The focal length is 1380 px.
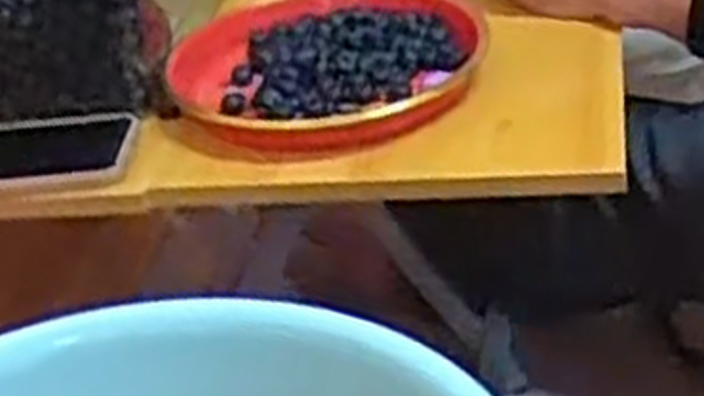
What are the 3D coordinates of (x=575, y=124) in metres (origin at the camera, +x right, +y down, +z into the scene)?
(0.173, -0.057, 1.056)

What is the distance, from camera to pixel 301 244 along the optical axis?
1.269 m

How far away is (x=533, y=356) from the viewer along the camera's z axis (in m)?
1.411

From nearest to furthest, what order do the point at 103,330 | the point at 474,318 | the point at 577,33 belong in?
the point at 103,330
the point at 577,33
the point at 474,318

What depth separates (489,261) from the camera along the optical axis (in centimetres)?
132.3

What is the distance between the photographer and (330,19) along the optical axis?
99.3 centimetres

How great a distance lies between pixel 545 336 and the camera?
1.387 metres

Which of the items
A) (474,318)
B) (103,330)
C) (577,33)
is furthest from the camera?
(474,318)

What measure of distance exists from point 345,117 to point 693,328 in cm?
62.3

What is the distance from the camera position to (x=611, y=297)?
4.402 feet

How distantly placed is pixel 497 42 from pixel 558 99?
0.239 feet

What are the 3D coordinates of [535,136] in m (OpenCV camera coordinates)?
(0.143, -0.048, 1.065)

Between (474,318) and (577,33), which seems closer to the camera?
(577,33)

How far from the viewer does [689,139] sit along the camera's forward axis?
109.2 centimetres

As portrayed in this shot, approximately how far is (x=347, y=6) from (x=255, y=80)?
0.104 metres

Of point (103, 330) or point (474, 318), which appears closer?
point (103, 330)

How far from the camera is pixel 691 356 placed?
4.547 ft

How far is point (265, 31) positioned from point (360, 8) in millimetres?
72

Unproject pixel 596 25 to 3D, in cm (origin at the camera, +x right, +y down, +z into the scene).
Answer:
(17.9, -12.6, 99.6)

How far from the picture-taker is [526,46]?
39.95 inches

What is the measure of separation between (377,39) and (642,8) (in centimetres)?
19.1

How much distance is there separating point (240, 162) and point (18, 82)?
0.174m
